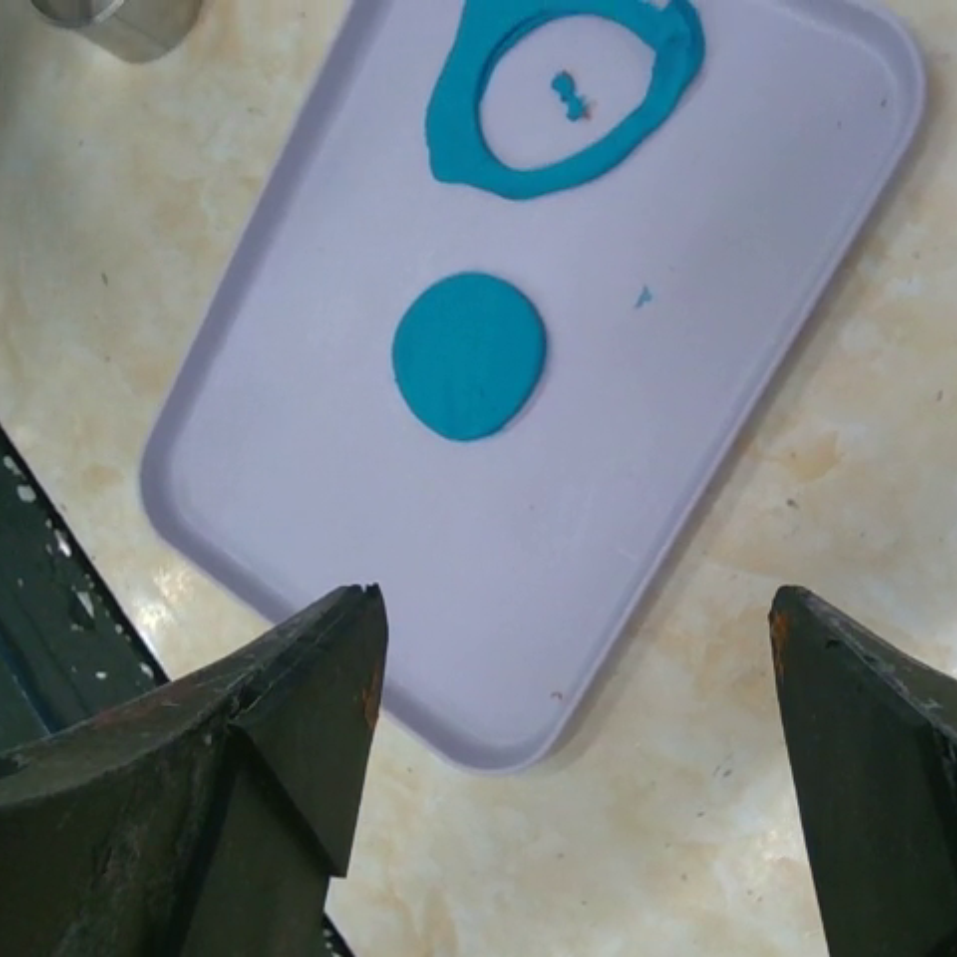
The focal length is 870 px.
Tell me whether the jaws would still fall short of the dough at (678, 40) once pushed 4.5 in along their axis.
yes
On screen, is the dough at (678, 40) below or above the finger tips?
above
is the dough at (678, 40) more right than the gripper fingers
yes
